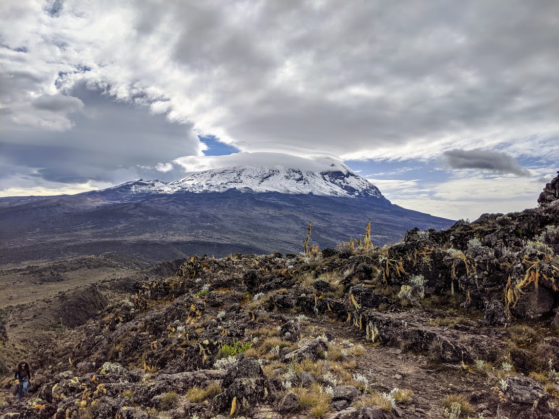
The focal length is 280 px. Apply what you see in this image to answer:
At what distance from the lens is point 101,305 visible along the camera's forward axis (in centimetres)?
3416

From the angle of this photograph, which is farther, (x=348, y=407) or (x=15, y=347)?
(x=15, y=347)

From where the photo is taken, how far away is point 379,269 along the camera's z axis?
36.8 ft

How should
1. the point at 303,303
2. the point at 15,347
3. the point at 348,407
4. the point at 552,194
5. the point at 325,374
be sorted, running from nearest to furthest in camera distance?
1. the point at 348,407
2. the point at 325,374
3. the point at 303,303
4. the point at 552,194
5. the point at 15,347

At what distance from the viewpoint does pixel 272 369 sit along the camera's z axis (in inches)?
242

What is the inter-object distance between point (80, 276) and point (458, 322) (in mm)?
65929

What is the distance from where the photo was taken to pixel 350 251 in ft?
51.8

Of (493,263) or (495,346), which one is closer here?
(495,346)

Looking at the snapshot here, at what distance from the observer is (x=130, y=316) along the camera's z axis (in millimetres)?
14766

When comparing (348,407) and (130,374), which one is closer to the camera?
(348,407)

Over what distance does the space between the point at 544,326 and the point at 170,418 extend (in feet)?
25.3

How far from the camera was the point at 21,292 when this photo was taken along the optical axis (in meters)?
42.3

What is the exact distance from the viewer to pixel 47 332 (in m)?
26.0

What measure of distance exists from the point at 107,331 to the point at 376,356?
13.7 m

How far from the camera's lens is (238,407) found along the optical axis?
470cm

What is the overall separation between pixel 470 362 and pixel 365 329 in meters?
2.82

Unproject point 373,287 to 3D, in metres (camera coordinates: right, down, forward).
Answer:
(3.38, 2.82, 9.97)

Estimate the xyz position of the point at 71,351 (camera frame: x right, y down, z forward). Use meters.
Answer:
(-10.40, 7.11, 13.82)

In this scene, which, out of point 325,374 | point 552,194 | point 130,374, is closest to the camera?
point 325,374

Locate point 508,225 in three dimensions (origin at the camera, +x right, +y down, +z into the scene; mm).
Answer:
(8480, 598, 10234)

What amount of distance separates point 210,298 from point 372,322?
7.88 m

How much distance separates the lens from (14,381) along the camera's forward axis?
1166cm

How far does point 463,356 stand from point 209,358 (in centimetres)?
622
